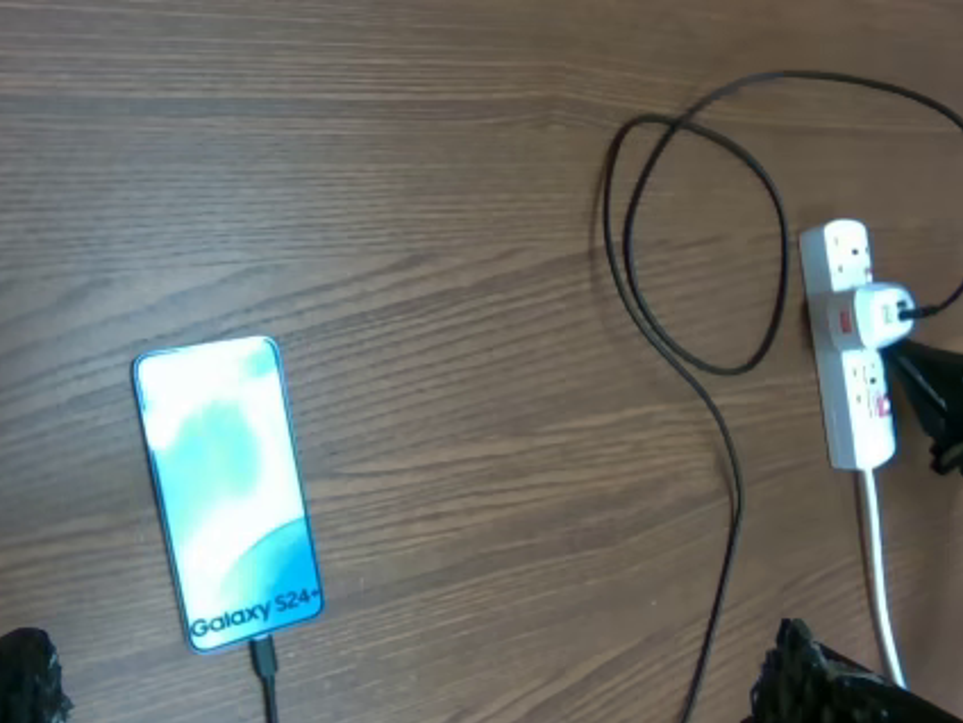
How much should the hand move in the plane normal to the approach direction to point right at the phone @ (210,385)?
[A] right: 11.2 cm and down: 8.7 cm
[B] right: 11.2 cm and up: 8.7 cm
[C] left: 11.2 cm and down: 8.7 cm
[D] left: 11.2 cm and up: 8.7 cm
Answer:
C
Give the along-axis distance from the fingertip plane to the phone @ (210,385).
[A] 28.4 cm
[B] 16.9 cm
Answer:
A
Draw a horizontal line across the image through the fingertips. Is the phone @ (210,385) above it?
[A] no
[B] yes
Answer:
B
